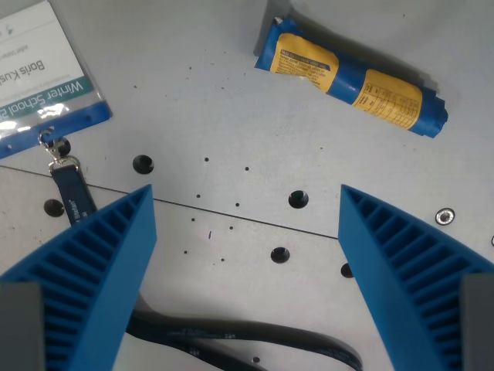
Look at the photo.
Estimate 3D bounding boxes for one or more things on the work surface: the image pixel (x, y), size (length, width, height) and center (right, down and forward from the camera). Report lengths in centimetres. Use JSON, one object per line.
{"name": "blue cylindrical roll", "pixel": [350, 79], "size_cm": [14.8, 3.6, 3.4], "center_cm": [8.3, -8.2, 36.2]}

